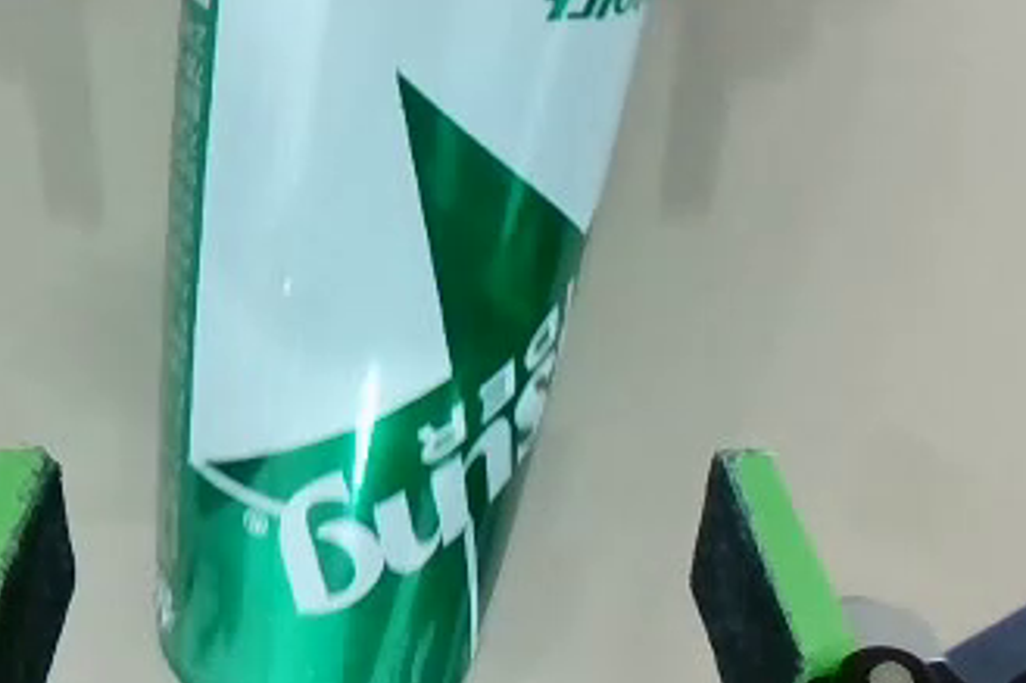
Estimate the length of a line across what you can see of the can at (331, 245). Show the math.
Physical size ≈ 4.7 cm
Edges: (170, 220), (574, 284)
Size in pixels = √((574 − 170)² + (284 − 220)²) = 409 px
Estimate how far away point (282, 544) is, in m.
0.135
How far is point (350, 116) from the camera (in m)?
0.113
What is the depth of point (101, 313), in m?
0.180
